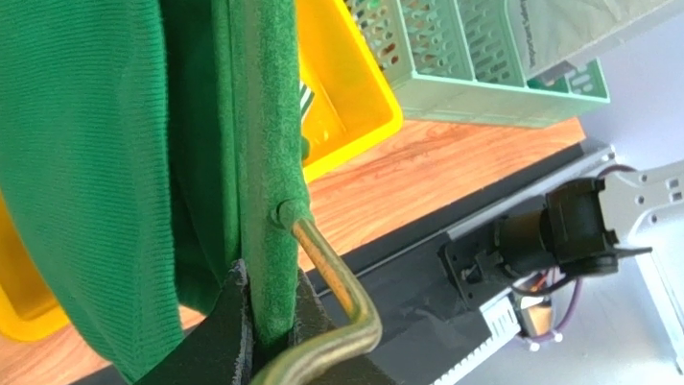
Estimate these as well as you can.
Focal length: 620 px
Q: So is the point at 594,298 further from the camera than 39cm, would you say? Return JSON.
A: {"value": true}
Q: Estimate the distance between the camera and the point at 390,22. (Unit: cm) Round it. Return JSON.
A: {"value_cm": 57}
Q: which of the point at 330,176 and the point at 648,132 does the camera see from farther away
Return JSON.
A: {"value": "point at 648,132"}
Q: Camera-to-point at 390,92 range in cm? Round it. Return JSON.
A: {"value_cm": 56}
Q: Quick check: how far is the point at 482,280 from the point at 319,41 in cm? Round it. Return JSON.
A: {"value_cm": 29}
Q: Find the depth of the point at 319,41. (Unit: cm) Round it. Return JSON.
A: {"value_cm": 57}
